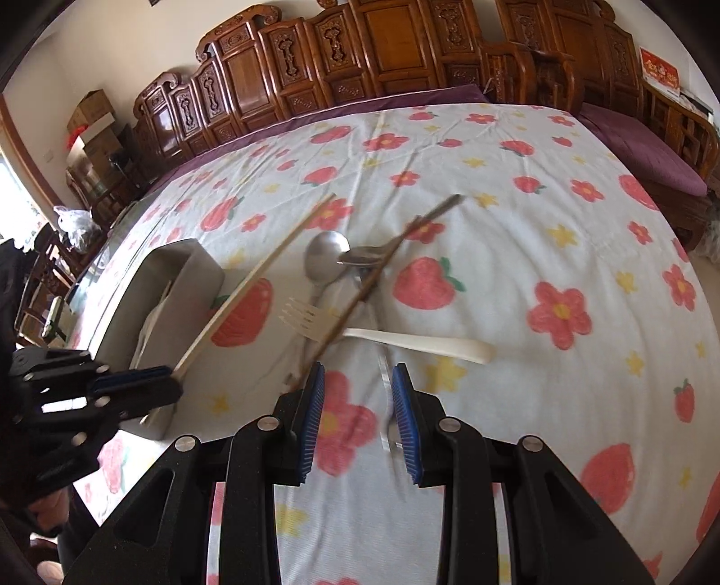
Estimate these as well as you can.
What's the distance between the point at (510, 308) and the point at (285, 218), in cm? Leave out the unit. 25.7
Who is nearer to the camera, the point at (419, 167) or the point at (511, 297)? point at (511, 297)
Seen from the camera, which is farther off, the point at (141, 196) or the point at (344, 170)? point at (141, 196)
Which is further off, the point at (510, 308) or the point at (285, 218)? point at (285, 218)
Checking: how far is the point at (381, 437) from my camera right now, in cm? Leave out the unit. 15.2
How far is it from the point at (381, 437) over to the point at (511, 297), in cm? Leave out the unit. 13.1
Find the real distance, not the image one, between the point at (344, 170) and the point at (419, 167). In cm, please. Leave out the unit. 10.1
